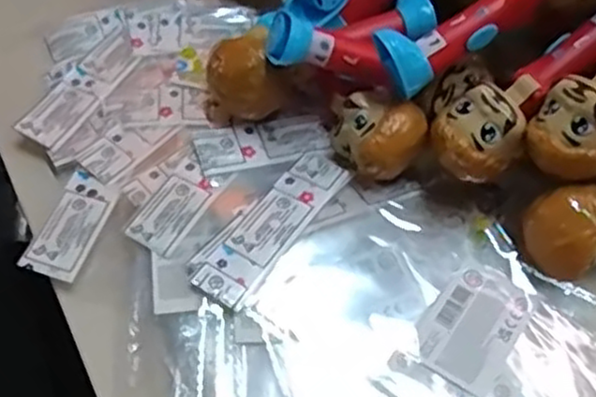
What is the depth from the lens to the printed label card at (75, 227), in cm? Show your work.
Edges: (99, 181), (43, 275)
Physical span across the view: about 5.5 cm
Apparent span = sqrt((99 - 43)^2 + (275 - 181)^2) = 109 px
Focal length: about 710 px
Distance = focal length * physical span / apparent span = 710 * 5.5 / 109 = 35.8 cm
